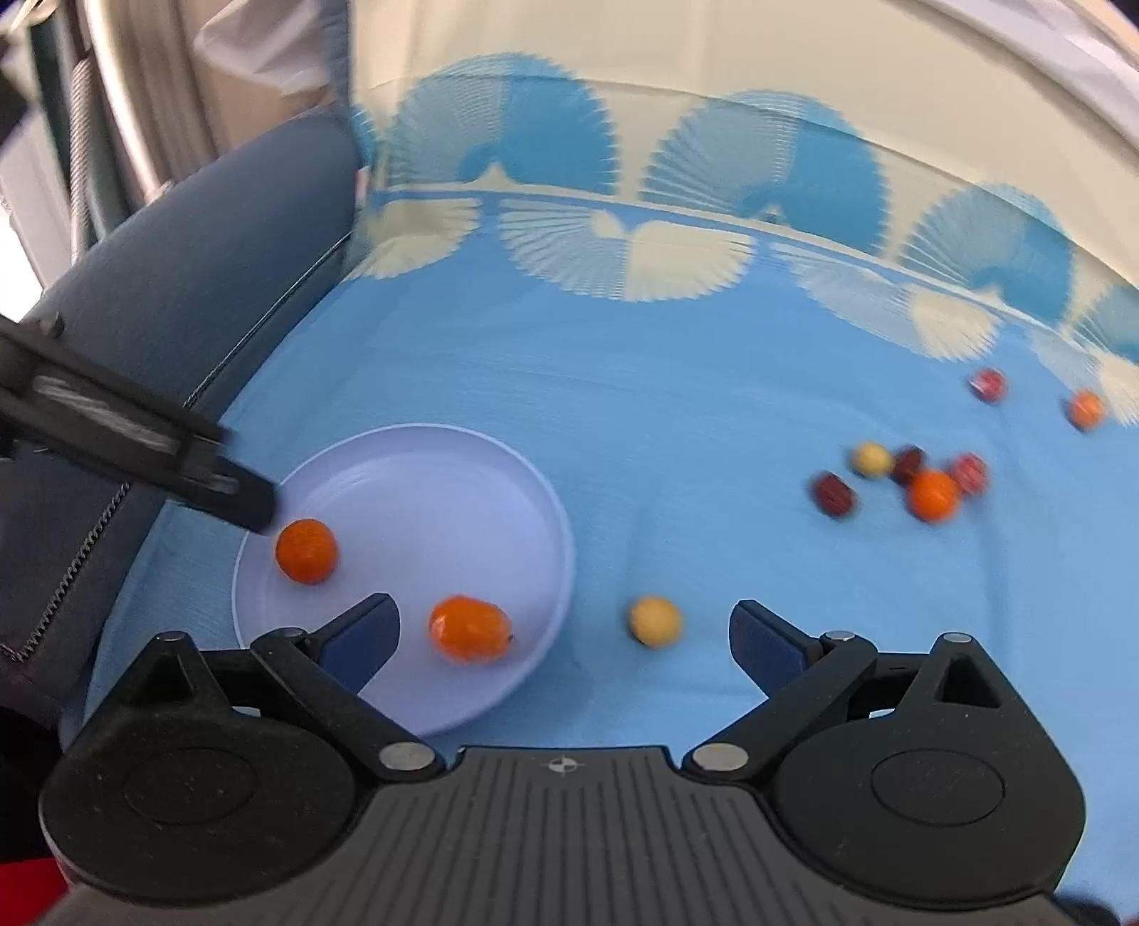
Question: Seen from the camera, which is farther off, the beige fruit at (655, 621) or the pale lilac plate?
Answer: The pale lilac plate

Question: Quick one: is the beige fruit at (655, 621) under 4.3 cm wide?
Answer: Yes

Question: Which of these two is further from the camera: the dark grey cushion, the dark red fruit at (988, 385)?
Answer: The dark red fruit

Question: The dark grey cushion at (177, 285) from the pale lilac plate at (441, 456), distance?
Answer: ~26.5 cm

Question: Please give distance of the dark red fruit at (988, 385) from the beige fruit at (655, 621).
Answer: ~38.6 cm

